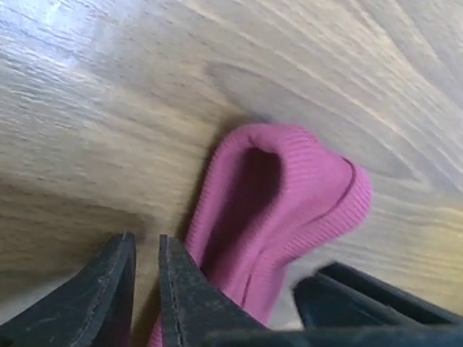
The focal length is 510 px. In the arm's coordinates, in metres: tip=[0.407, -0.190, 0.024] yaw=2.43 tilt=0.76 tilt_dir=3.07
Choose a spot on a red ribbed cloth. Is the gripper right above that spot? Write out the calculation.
Red ribbed cloth: pixel (280, 195)
Where the gripper would land: (133, 235)
Error right in the image: about 0.048 m
Error up in the image: about 0.004 m
Image right, in the arm's axes = (cos(yaw), sin(yaw)) = (cos(2.43), sin(2.43)) = (-0.757, 0.653)
Image up, in the arm's axes = (-sin(yaw), cos(yaw)) = (-0.653, -0.757)
Move = error right * image right + error up * image up = 0.048 * (-0.757, 0.653) + 0.004 * (-0.653, -0.757) = (-0.039, 0.028) m
Target = tip + move = (0.407, -0.190) + (-0.039, 0.028) = (0.368, -0.162) m
Distance to move = sqrt((-0.039)^2 + 0.028^2) = 0.048 m
Lined up (within 0.02 m)? 0.048 >= 0.02, so no
